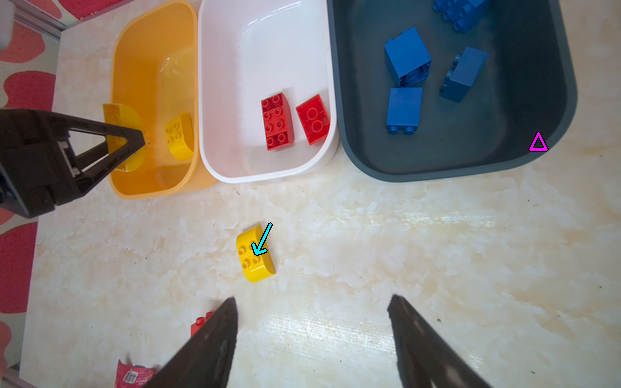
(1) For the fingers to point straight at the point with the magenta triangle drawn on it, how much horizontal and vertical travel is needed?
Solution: In its own frame, the gripper should go toward the point with the magenta triangle drawn on it by 165 millimeters right and 44 millimeters up.
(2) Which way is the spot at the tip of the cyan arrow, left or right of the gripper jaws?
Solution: Compared with the jaws, the spot at the tip of the cyan arrow is off to the left.
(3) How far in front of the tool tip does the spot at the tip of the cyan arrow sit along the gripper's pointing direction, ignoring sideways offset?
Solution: In the pointing direction, the distance still to close between the jaws and the spot at the tip of the cyan arrow is 144 millimeters.
